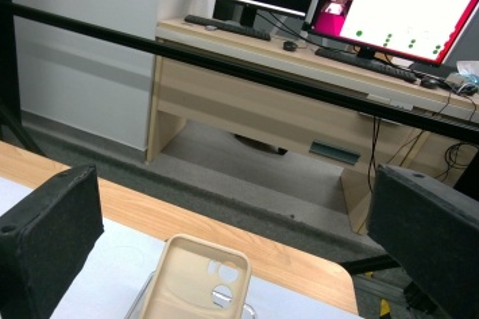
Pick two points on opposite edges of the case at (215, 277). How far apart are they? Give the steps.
True size ~ 8.5 cm
Edges: (154, 277), (250, 277)
Size in pixels = 250 - 154 = 96 px
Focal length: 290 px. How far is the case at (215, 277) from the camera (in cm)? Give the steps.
Distance from the camera = focal length * true size / size in pixels = 290 * 8.5 / 96 = 25.7 cm
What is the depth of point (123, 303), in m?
0.310
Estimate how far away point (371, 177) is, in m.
1.320
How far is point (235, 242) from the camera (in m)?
0.447
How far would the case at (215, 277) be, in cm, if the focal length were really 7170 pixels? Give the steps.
Distance from the camera = focal length * true size / size in pixels = 7170 * 8.5 / 96 = 634.8 cm
